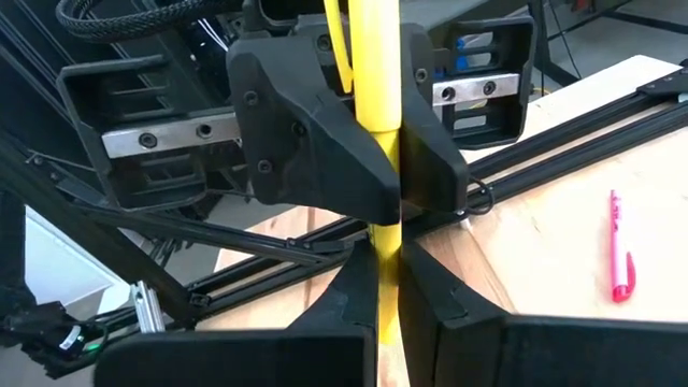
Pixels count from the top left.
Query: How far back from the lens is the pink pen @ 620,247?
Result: 31.4 cm.
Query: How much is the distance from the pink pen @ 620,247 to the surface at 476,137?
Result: 24.5 cm.
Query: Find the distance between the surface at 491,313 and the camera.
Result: 6.0 cm.
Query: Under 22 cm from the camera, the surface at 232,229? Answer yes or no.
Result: No.
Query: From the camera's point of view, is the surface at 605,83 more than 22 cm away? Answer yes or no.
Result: Yes.
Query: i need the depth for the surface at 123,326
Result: 56.8 cm.
